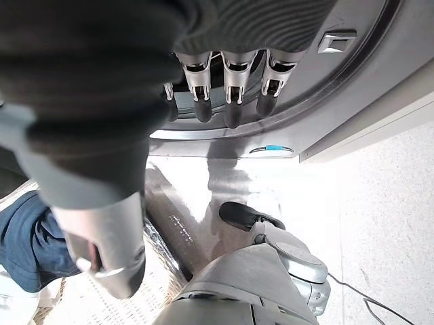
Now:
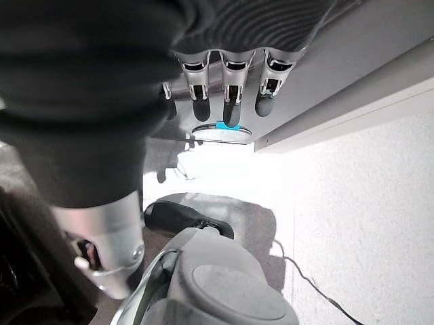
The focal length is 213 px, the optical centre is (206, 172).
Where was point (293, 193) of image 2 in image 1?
[338, 195]
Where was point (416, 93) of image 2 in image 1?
[381, 123]
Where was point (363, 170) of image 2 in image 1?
[408, 173]
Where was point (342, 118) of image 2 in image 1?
[348, 137]
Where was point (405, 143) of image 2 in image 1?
out of view
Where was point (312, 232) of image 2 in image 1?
[359, 229]
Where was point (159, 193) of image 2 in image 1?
[224, 198]
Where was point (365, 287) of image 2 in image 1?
[417, 281]
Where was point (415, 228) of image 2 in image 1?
out of view
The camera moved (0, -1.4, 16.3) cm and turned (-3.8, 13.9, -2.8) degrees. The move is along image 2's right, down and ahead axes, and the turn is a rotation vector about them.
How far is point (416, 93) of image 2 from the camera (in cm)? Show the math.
Match in image 1: (381, 123)
Lens distortion: small
With the camera's turn undone = (381, 123) rotated by (3.8, -13.9, 2.8) degrees = (311, 123)
Shift in x = 311 - 416 = -105 px
Pixels from centre = 311 - 206 = 105 px
Depth = (focal length * move right - pixels from centre * move ahead) / shift = (213 * 0 - 105 * 16.3) / (-105) = (0 - 1711.5) / (-105) = -1711.5 / (-105) = 16.3 cm
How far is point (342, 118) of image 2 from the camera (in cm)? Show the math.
Match in image 1: (348, 137)
Lens distortion: small
With the camera's turn undone = (348, 137) rotated by (3.8, -13.9, 2.8) degrees = (285, 132)
Shift in x = 285 - 342 = -57 px
Pixels from centre = 285 - 206 = 79 px
Depth = (focal length * move right - pixels from centre * move ahead) / shift = (213 * 0 - 79 * 16.3) / (-57) = (0 - 1287.7) / (-57) = -1287.7 / (-57) = 22.6 cm
